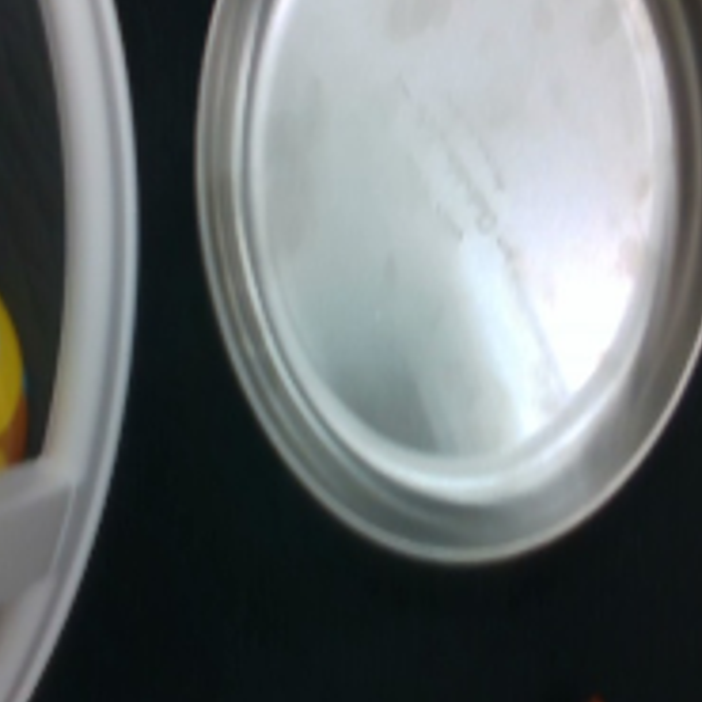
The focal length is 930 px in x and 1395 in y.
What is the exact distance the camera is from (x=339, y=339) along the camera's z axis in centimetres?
30.0

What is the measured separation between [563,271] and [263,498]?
4.29 inches

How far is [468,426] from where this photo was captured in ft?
0.988

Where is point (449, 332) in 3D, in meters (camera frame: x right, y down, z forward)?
(0.032, -0.004, 0.302)

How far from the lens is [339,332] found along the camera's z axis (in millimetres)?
300

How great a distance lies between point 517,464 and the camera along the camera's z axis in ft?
0.986

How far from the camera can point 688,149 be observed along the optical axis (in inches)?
11.98

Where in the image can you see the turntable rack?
(58, 388)

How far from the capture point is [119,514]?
0.989 feet

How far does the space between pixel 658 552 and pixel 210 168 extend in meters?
0.166

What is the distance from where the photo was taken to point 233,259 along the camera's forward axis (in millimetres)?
297

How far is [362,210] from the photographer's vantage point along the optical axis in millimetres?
302

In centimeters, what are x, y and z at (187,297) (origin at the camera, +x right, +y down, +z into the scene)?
(-5.3, -1.2, 30.4)

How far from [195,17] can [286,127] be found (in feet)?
0.128

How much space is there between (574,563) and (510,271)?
6.6 centimetres
